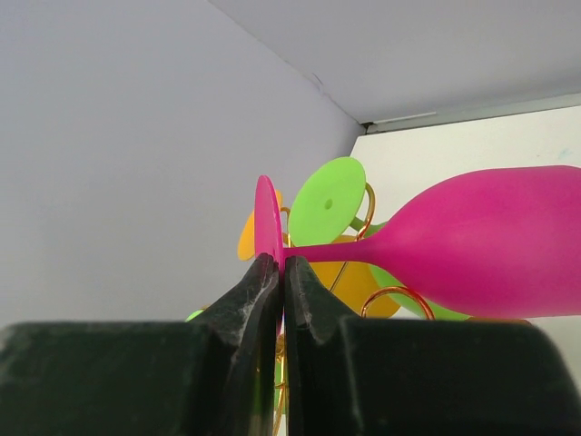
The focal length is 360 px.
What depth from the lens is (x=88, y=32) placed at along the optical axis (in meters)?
0.568

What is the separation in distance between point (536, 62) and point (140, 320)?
0.767 metres

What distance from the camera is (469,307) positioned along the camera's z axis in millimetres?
163

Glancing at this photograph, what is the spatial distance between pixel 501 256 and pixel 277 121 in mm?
666

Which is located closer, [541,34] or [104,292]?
[541,34]

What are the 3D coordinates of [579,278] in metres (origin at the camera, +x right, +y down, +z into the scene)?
(0.120, 0.026, 0.145)

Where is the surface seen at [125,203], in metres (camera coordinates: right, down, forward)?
(-0.286, -0.022, 0.625)

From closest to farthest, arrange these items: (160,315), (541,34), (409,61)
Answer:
1. (541,34)
2. (409,61)
3. (160,315)

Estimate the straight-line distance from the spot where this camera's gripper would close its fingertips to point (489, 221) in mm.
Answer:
90

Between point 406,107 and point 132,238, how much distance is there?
597mm

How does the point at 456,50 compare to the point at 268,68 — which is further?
the point at 268,68

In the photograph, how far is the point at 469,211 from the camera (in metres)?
0.155

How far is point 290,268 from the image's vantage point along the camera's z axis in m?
0.120

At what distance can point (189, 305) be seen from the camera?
70.9cm

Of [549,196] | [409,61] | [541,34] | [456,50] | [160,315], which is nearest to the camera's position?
[549,196]

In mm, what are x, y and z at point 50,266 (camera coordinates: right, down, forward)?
(-388, 84, 576)

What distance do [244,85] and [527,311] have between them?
2.186 ft

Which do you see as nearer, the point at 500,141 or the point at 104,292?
the point at 500,141

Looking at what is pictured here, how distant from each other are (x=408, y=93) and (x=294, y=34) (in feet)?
0.802

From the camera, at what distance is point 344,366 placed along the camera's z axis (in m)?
0.035

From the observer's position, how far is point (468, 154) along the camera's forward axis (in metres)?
0.594

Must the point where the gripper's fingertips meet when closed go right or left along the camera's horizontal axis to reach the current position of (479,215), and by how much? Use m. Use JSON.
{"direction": "right", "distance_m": 0.085}

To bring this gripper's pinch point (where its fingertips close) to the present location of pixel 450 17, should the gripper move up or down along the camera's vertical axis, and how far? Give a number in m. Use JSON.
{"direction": "up", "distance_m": 0.289}

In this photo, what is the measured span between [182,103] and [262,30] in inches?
8.22

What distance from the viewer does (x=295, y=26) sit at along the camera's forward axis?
63.2 cm

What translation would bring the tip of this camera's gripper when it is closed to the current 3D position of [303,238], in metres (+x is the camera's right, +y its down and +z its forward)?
(0.014, -0.002, 0.106)

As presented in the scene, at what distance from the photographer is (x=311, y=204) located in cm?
26.7
